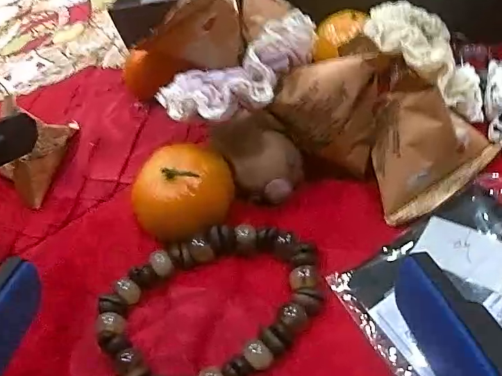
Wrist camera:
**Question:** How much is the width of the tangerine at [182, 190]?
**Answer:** 1.6 inches

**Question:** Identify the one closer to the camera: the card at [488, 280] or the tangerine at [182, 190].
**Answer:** the card

